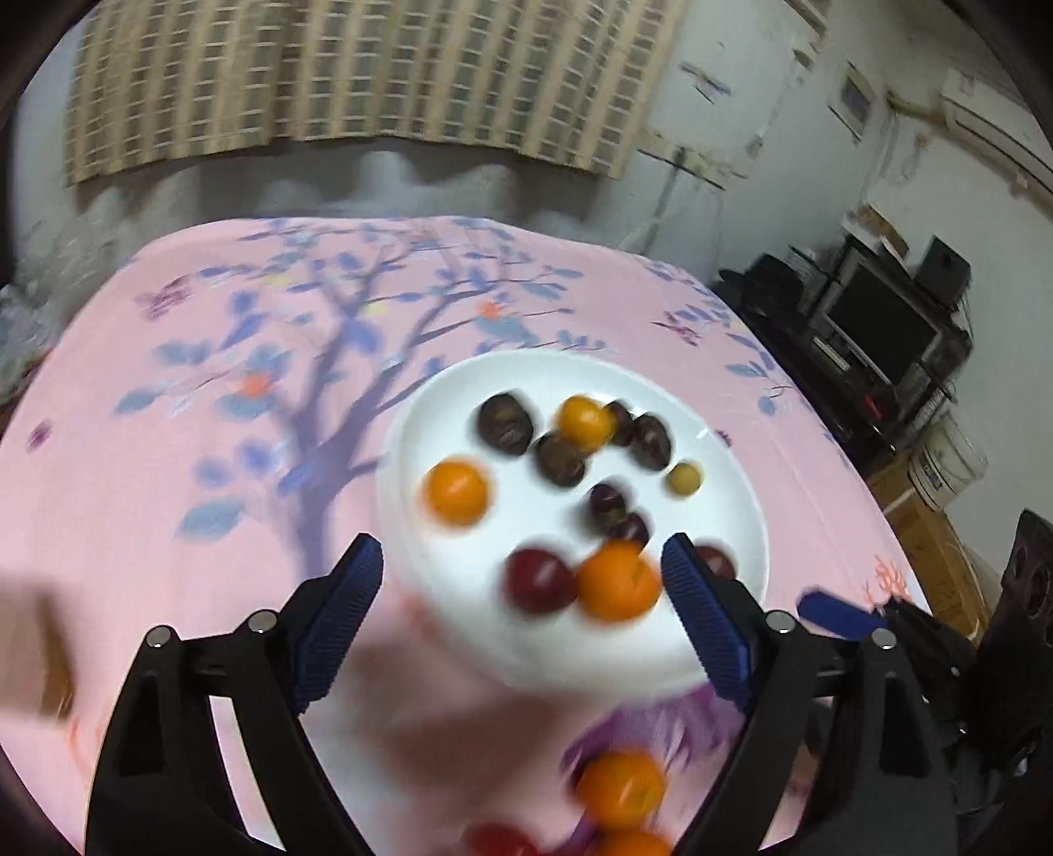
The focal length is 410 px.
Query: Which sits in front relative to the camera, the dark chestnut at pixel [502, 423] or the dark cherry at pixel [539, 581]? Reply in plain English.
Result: The closer one is the dark cherry.
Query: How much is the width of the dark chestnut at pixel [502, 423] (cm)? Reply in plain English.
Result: Roughly 3.4 cm.
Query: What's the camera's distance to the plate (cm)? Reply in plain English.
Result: I'd say 19.0 cm.
